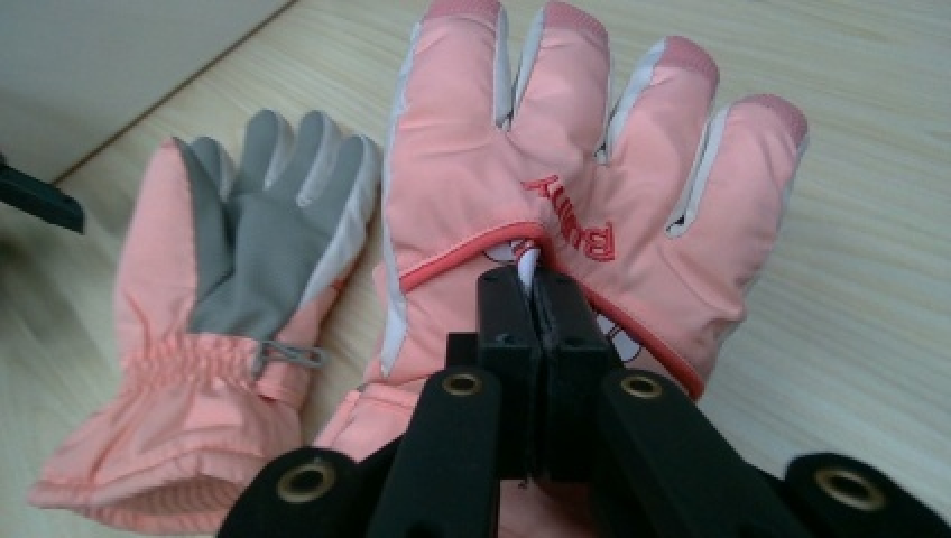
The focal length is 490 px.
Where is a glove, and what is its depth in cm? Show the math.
Position in the image: (245, 238)
Endpoints: (118, 287), (321, 360)
Span in pixels = sqrt((321 - 118)**2 + (360 - 287)**2) = 216 px
True span ~ 9.4 cm
Depth = focal length * true span / span in pixels = 490 * 9.4 / 216 = 21.3 cm
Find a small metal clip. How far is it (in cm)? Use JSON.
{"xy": [308, 357], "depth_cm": 20.7}
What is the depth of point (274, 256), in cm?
22.0
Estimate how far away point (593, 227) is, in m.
0.108
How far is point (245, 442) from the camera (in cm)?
17.5
